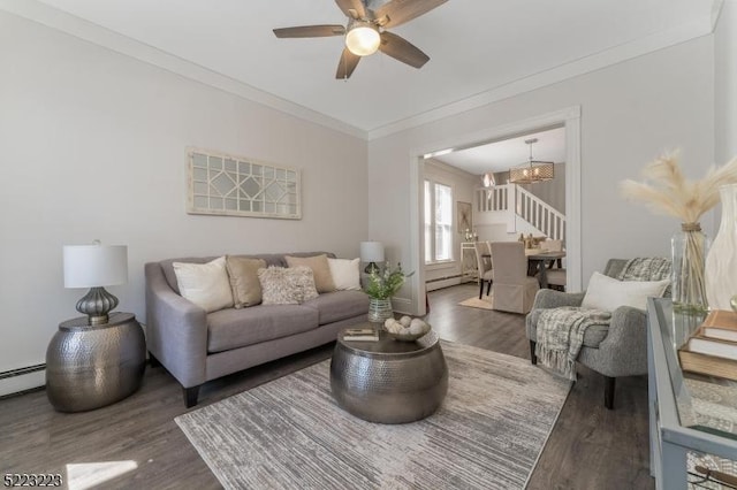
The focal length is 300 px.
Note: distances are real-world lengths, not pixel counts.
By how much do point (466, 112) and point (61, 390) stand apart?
4.34 m

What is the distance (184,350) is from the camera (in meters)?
1.91

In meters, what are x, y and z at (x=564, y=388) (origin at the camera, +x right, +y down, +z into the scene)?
(1.38, 1.01, 2.09)

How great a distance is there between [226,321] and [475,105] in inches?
136

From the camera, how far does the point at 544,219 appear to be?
259 inches

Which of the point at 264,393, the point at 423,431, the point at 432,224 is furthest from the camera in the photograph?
the point at 432,224

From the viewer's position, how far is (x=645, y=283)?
6.82 feet

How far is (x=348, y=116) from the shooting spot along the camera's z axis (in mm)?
4109

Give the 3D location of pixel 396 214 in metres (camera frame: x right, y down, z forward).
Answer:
(0.41, -0.45, 4.35)

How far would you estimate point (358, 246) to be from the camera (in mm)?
4531

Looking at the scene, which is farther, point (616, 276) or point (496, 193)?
point (496, 193)

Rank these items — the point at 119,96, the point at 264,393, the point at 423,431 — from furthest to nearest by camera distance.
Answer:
the point at 119,96 > the point at 264,393 > the point at 423,431

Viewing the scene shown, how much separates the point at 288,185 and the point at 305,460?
292cm

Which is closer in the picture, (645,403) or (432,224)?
(645,403)

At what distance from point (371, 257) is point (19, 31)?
352 cm

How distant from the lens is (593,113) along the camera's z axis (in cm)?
277

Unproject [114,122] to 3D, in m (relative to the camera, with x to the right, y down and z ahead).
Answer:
(-2.09, -1.01, 2.45)

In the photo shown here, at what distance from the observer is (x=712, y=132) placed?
230 cm

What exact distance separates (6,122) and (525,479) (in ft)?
12.3

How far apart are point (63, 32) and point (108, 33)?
0.92 ft

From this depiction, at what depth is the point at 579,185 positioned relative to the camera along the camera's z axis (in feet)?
9.30

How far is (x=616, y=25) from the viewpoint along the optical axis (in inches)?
94.3

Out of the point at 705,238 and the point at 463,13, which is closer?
the point at 705,238
